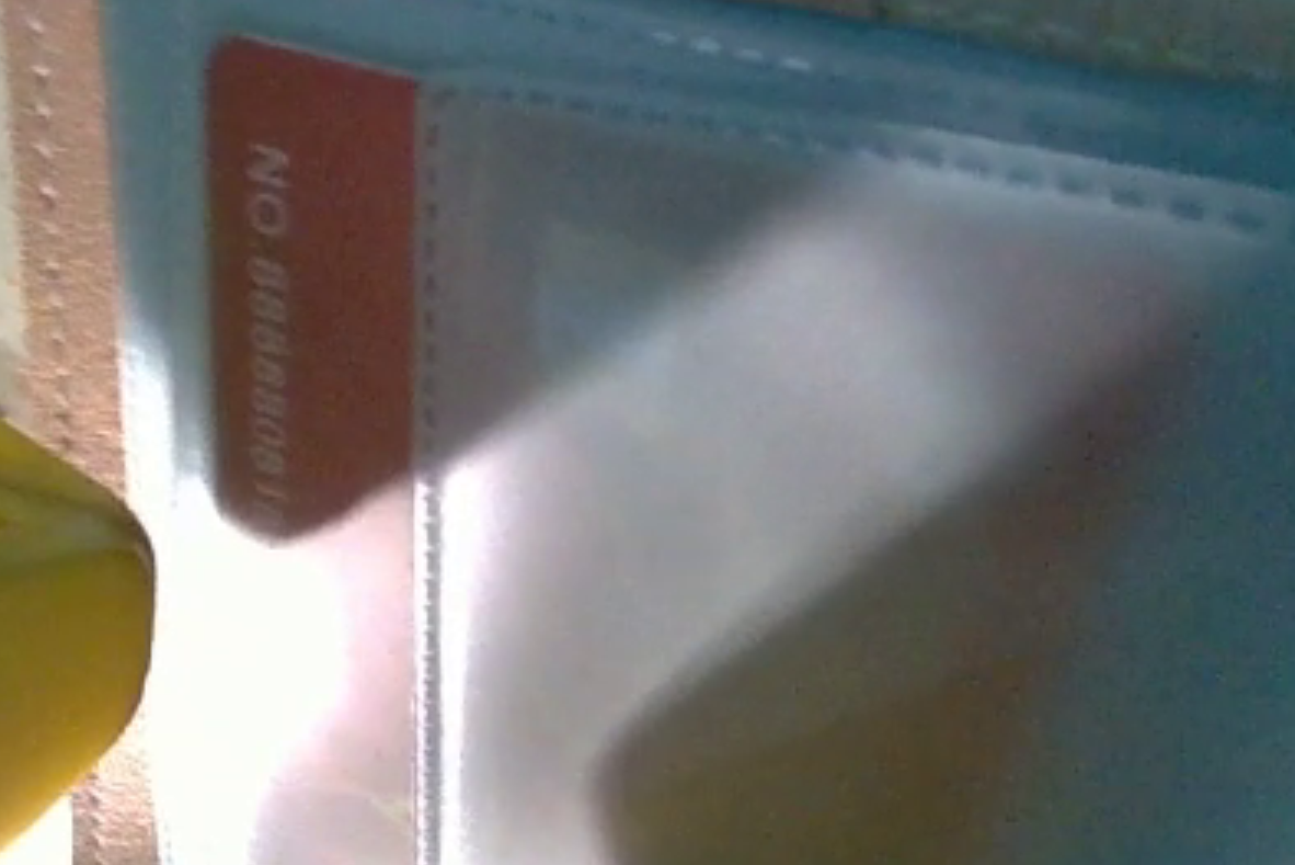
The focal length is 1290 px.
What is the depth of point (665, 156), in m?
0.069
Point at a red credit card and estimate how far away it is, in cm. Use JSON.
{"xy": [310, 136], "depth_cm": 8.1}
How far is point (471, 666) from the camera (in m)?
0.091
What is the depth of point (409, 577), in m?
0.091
